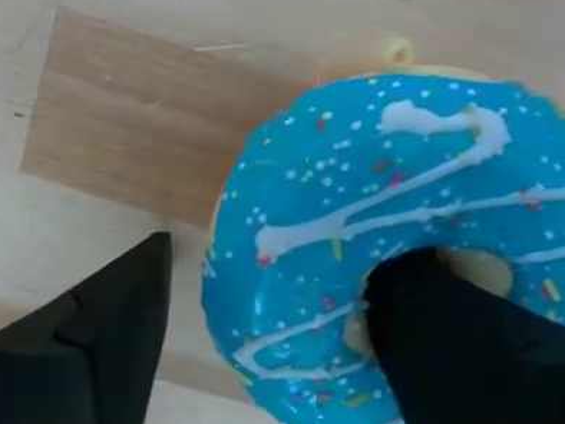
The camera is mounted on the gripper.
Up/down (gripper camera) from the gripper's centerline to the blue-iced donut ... up
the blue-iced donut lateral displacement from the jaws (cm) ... right by 2
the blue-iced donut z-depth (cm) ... 8
